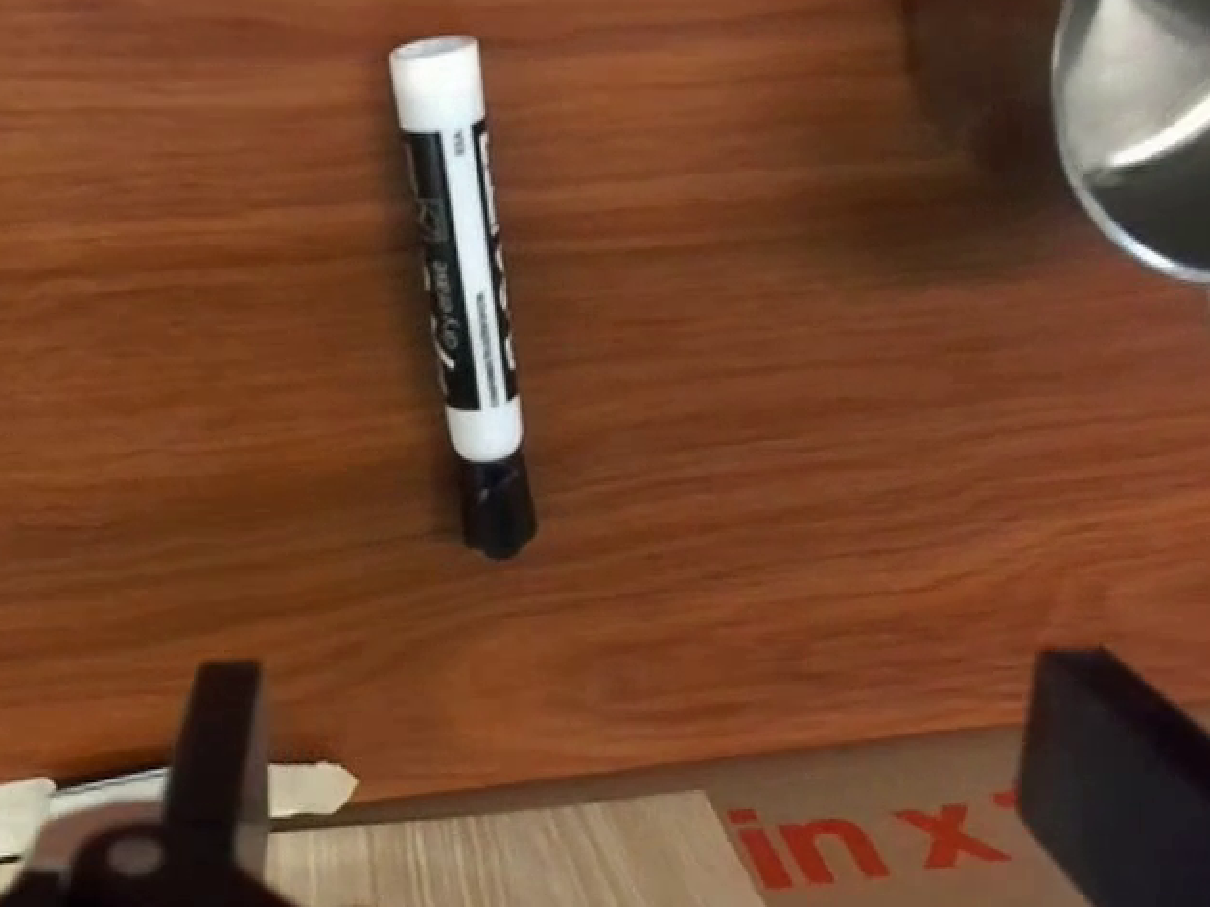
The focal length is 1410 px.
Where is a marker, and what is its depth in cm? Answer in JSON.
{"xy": [438, 79], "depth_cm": 27.5}
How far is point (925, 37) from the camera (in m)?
0.292
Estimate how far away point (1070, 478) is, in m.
0.359
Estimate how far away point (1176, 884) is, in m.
0.128
